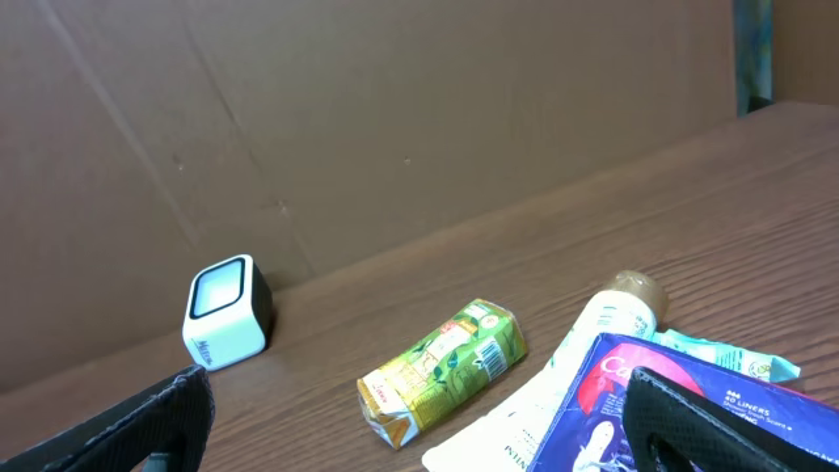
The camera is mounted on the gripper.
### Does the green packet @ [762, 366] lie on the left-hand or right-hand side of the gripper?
right

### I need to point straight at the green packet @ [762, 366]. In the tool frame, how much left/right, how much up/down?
right by 7.7 inches, then down by 3.8 inches

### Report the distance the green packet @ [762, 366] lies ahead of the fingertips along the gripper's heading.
about 4.5 inches

